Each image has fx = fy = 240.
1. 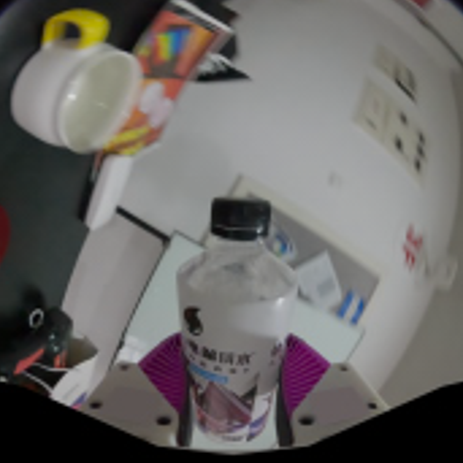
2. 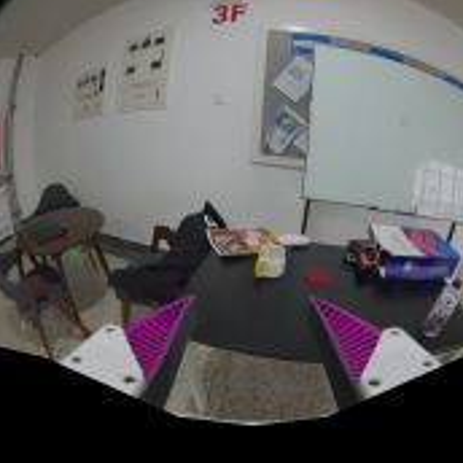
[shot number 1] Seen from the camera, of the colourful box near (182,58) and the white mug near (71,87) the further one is the colourful box.
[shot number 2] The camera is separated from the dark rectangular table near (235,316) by 60 cm.
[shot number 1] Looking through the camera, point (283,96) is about 119 cm away.
